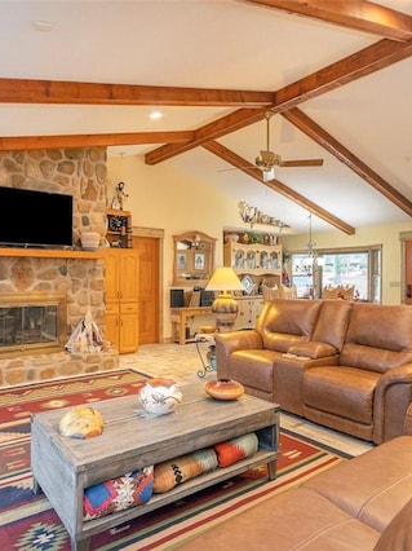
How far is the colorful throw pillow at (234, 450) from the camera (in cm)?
227.0
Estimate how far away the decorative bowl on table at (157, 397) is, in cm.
220.5
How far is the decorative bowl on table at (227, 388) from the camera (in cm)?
245.7
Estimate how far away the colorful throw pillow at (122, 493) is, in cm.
180.5
